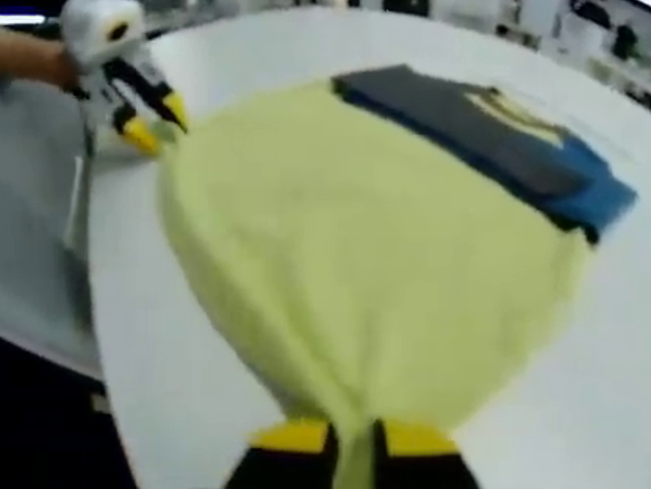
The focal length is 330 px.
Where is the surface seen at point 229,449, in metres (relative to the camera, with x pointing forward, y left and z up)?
(0.111, 0.040, -0.081)

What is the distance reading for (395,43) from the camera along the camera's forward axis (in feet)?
2.095

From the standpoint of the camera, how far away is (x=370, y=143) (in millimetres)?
270

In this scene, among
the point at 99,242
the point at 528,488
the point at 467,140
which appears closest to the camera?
the point at 528,488

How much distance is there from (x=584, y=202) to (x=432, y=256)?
15.3 centimetres

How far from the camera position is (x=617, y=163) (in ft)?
0.905

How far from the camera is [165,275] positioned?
0.178 m

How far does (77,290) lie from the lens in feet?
0.597

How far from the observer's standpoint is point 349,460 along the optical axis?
0.334ft

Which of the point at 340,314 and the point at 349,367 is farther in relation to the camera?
the point at 340,314

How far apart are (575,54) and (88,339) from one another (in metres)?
2.604

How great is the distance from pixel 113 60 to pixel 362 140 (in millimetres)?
279

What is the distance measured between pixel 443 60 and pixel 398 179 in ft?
1.519

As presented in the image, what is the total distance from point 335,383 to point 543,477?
0.335 ft

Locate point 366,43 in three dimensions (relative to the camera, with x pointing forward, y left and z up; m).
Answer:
(0.633, -0.084, 0.450)

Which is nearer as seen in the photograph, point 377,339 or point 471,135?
point 377,339

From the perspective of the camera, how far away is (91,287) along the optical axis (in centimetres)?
17.5

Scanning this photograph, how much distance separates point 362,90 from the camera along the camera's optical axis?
34.3cm

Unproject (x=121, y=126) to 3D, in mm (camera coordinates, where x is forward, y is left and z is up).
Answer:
(258, 196, 115)

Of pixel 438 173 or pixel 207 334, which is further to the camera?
pixel 438 173

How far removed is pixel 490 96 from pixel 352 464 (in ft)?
1.413

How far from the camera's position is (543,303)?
0.149m

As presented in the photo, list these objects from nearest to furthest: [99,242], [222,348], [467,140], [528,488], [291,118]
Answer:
[528,488]
[222,348]
[99,242]
[467,140]
[291,118]
